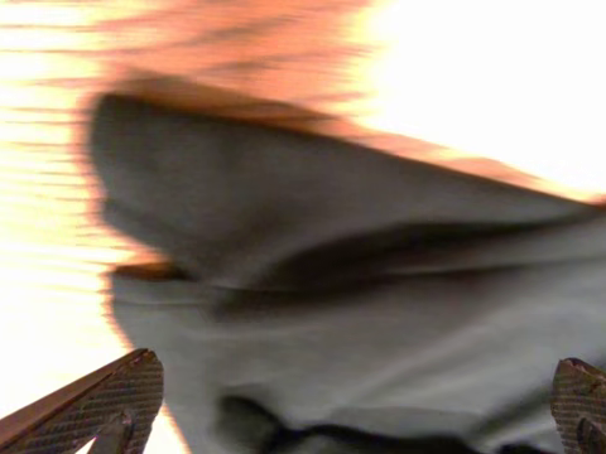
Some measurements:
With respect to the fingers, the garment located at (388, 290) is located on the right.
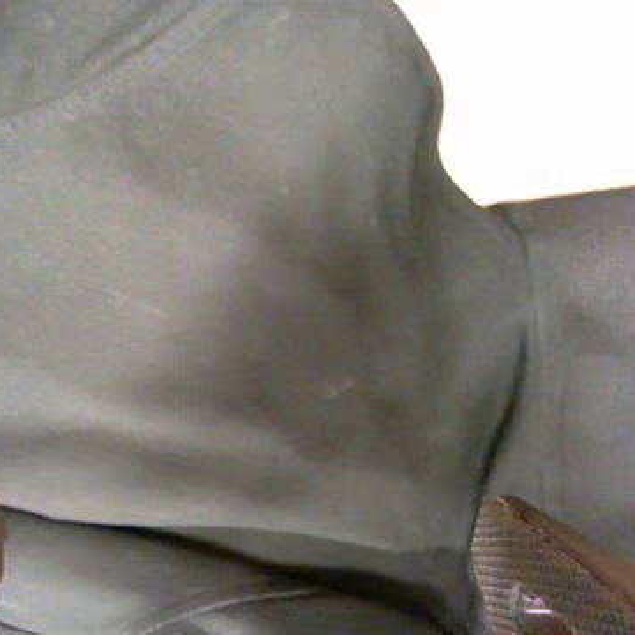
With respect to the fingers, the garment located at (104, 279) is located on the left.
